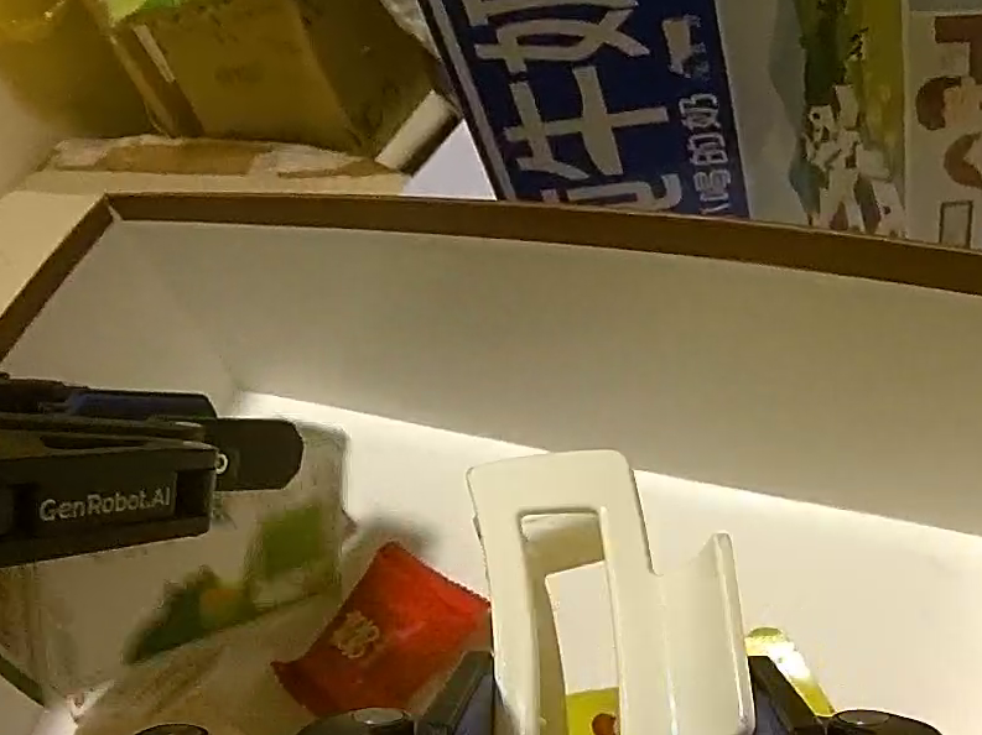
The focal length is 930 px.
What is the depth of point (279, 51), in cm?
97.5
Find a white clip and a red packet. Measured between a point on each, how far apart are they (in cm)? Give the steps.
White clip: at (677, 629), depth: about 13.3 cm
Red packet: at (403, 624), depth: about 27.9 cm
Offset in the image plane: about 8.0 cm
Depth offset = 27.9 - 13.3 = 14.6 cm
Total distance = sqrt(offset in the image plane^2 + depth offset^2) = sqrt(8.0^2 + 14.6^2) = 16.6 cm
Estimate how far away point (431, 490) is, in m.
0.334
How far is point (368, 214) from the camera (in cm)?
25.8
